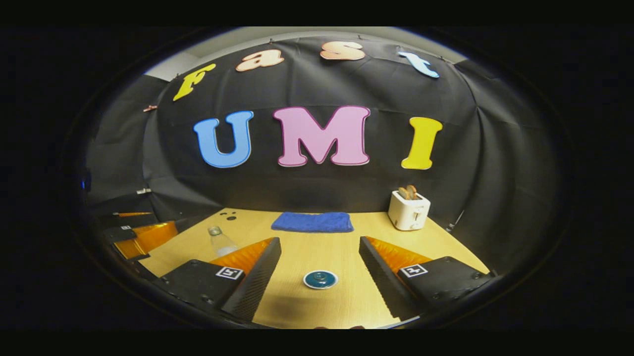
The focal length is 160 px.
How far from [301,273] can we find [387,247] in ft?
1.278

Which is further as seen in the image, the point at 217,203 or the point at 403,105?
the point at 217,203

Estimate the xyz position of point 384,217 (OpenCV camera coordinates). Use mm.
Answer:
(357, 212, 770)

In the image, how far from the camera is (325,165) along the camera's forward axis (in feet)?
2.285

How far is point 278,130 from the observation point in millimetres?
644

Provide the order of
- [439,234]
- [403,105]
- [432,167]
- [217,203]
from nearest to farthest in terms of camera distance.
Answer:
[439,234] < [403,105] < [432,167] < [217,203]

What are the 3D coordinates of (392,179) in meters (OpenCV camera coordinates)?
(0.356, -0.013, 0.696)

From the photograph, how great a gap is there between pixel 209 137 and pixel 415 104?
1033 millimetres

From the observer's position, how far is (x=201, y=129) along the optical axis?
63.2cm

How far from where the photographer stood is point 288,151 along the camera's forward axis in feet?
2.222

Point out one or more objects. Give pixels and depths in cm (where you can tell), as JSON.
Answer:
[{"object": "teacup lid", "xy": [320, 280], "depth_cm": 35.2}, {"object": "bottle", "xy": [221, 242]}]

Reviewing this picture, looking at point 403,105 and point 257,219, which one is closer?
point 403,105

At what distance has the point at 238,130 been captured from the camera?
0.638m

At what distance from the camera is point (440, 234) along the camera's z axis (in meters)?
0.501

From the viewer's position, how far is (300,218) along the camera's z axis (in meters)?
0.743

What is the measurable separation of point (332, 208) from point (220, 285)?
0.744 m

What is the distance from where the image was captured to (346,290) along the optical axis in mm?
316

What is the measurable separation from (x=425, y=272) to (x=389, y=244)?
0.059m
